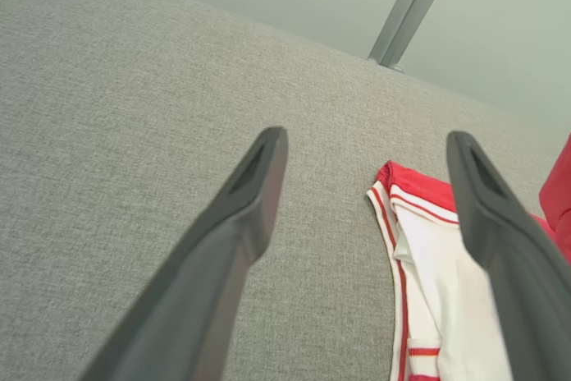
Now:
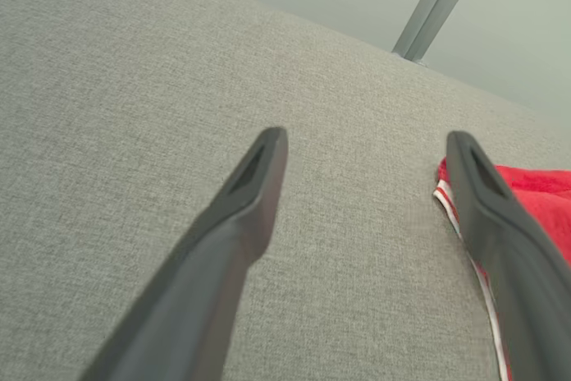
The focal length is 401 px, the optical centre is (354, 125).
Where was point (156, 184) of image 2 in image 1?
[128, 193]
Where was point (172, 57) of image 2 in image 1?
[144, 69]
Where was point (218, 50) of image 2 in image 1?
[190, 62]
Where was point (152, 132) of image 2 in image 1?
[124, 143]
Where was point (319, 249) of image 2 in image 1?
[289, 249]
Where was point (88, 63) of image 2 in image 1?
[60, 79]
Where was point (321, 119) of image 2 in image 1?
[291, 125]
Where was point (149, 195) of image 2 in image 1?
[122, 203]
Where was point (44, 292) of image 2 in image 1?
[20, 299]
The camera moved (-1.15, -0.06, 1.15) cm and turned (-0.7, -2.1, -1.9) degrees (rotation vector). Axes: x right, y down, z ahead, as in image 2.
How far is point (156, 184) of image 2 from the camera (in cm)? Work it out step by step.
In image 1: (128, 193)
Lens distortion: small
Without the rotation = (128, 193) rotated by (0.7, 2.1, 1.9) degrees = (145, 180)
Shift in x = 145 − 156 = -11 px
Pixels from centre = 145 − 354 = -209 px
Depth = (focal length × move right − pixels from centre × move ahead) ÷ shift = (401 × (-1.15) − (-209) × 1.15) ÷ (-11) = (-461.15 − (-240.35)) ÷ (-11) = -220.8 ÷ (-11) = 20.1 cm
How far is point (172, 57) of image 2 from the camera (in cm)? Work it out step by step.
In image 1: (144, 69)
Lens distortion: small
Without the rotation = (144, 69) rotated by (0.7, 2.1, 1.9) degrees = (164, 58)
Shift in x = 164 − 172 = -8 px, too small to triangulate
Depth ≈ 26.5 cm
